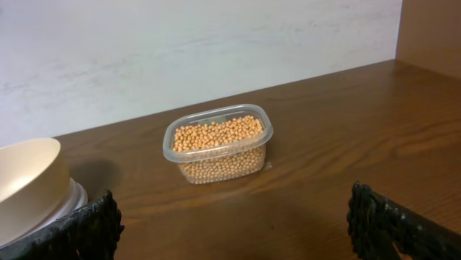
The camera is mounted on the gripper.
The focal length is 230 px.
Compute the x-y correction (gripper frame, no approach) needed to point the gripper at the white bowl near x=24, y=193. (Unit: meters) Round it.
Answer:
Left: 0.22 meters; down: 0.10 meters.
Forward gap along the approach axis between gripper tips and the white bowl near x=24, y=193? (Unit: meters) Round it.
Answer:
Roughly 0.13 meters.
